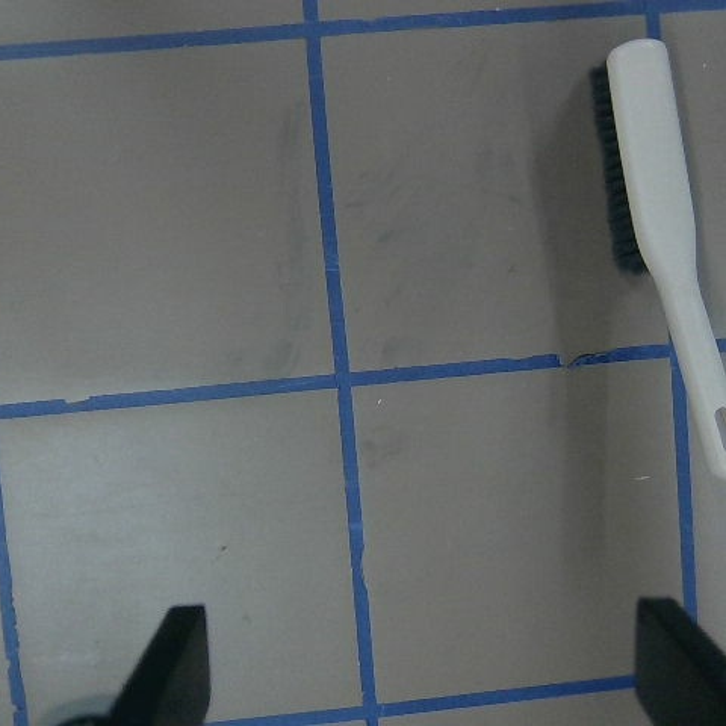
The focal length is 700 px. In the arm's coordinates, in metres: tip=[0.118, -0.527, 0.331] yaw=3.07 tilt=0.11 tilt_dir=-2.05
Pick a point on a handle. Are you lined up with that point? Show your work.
Handle: at (717, 422)
Where the gripper would land: (365, 449)
Gap right in the picture ≈ 0.210 m
Gap up in the picture ≈ 0.020 m
Picture right, in the arm's axes = (cos(yaw), sin(yaw)) = (cos(3.07), sin(3.07)) = (-0.997, 0.072)
Picture up, in the arm's axes = (-sin(yaw), cos(yaw)) = (-0.072, -0.997)
Move = gap right × picture right + gap up × picture up = 0.210 × (-0.997, 0.072) + 0.020 × (-0.072, -0.997) = (-0.211, -0.005) m
Target = tip + move = (0.118, -0.527) + (-0.211, -0.005) = (-0.093, -0.532) m
Distance to move = √((-0.211)² + (-0.005)²) = 0.211 m
Lined up (within 0.02 m)? 0.211 ≥ 0.02, so no
